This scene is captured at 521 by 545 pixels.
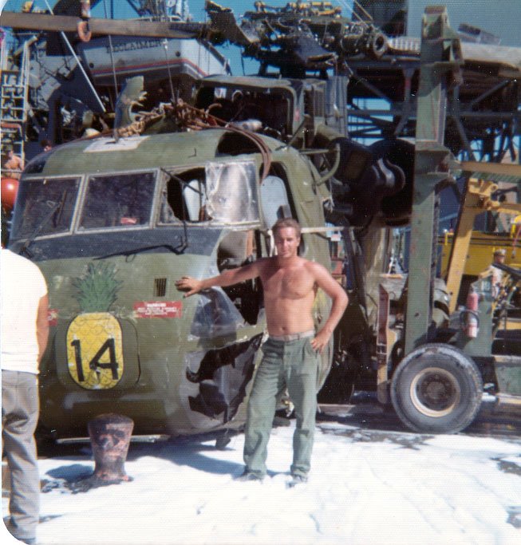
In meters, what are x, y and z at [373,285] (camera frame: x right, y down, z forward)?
(1.50, 0.17, 9.30)

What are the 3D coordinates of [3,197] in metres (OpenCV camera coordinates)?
(-2.61, -0.76, 7.14)

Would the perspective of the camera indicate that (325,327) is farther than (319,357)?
No

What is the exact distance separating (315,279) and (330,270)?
201 centimetres

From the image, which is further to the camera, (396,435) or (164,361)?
(396,435)

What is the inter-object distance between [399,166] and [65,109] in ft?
23.3

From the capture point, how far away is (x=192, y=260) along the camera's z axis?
18.4 ft

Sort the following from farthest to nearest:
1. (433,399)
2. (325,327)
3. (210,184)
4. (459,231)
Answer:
1. (459,231)
2. (433,399)
3. (210,184)
4. (325,327)

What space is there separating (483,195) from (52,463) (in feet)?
21.2

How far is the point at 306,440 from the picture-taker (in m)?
5.17

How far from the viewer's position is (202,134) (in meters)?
6.53

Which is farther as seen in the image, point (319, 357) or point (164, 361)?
point (319, 357)

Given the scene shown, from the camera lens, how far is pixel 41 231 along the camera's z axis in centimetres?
609

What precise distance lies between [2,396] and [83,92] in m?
9.94

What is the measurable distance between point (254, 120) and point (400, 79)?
2408 mm

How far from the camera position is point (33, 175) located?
21.3 ft

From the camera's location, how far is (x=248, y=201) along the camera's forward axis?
20.0ft

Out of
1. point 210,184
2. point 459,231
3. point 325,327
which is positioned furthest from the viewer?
point 459,231

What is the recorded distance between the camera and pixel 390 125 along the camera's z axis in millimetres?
9086

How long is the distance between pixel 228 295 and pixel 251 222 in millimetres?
672

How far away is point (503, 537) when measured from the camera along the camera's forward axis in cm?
414

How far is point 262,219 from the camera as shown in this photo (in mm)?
6090

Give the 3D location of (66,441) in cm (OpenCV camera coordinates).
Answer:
(-171, 150, 621)
